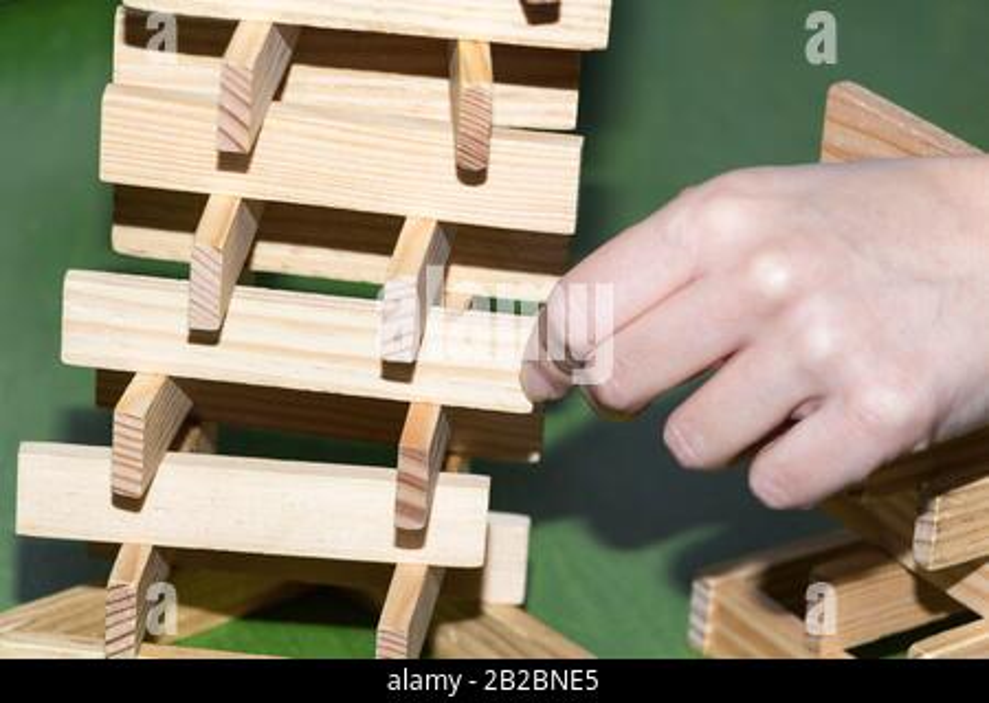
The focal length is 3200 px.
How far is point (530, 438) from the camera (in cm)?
85.4
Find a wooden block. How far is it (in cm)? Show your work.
Position in the image: (343, 161)
Opposite edges: (106, 135), (576, 187)
Size in the image = sqrt((576 - 106)**2 + (187 - 135)**2) = 473 px
Real size ~ 11.7 cm
Depth = focal length * real size / size in the image = 3200 * 11.7 / 473 = 79.2 cm
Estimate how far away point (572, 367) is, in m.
0.75
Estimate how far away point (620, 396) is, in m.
0.74
